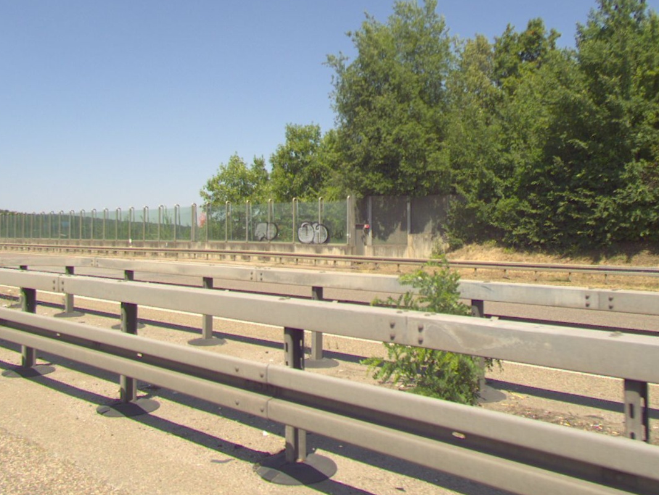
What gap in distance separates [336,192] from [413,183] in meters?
5.82

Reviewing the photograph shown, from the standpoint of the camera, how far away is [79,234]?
52082 millimetres

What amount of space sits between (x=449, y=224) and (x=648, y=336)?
21967mm

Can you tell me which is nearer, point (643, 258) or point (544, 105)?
point (643, 258)

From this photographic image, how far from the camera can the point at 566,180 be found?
28206 millimetres

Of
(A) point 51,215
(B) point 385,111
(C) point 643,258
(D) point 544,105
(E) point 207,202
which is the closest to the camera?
(C) point 643,258

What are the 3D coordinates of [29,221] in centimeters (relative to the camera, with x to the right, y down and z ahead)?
(-2841, -241, 5857)

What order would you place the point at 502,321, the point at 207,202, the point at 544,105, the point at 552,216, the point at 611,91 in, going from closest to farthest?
1. the point at 502,321
2. the point at 611,91
3. the point at 552,216
4. the point at 544,105
5. the point at 207,202

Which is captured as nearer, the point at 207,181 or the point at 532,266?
the point at 532,266

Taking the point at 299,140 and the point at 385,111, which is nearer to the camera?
the point at 385,111

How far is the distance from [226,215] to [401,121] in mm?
12895

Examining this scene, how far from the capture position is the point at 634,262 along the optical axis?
25208mm

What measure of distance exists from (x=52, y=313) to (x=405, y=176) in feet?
71.6

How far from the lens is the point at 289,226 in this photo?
3876cm

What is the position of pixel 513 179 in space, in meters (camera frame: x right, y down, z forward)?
(8.88, -3.18, 29.36)

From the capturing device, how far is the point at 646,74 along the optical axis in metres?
24.6

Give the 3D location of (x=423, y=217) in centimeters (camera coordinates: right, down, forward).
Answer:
(497, -155, 3241)

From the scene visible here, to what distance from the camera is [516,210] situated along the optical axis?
2843cm

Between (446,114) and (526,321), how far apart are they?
22836 millimetres

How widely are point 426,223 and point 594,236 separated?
28.3ft

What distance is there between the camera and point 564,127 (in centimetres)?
2529

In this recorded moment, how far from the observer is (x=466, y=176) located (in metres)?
30.6

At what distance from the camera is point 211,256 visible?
1482 inches
